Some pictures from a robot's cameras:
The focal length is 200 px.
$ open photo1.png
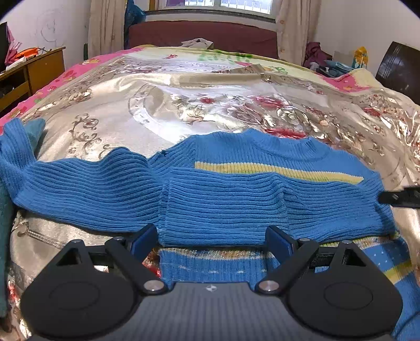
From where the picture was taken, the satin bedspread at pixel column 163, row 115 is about 32.0 centimetres away.
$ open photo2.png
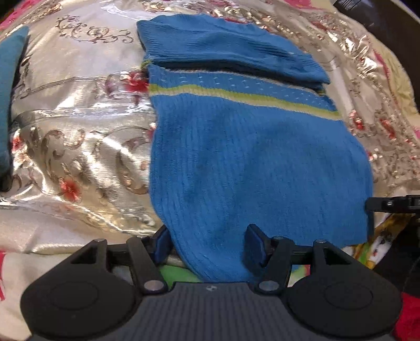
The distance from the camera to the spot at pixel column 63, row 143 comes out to 13.8 centimetres.
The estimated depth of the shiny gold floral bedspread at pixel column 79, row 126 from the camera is 14.8 centimetres.
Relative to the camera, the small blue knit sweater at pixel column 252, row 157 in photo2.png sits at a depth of 18.5 centimetres.
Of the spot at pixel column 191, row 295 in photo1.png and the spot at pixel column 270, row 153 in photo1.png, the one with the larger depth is the spot at pixel column 270, row 153 in photo1.png.
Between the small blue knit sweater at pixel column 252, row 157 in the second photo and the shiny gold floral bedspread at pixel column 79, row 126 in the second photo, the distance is 17.0 centimetres.
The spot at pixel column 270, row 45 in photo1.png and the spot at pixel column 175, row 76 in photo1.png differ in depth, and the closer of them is the spot at pixel column 175, row 76 in photo1.png.
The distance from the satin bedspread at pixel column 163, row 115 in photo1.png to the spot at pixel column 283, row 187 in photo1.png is 23.5 centimetres.
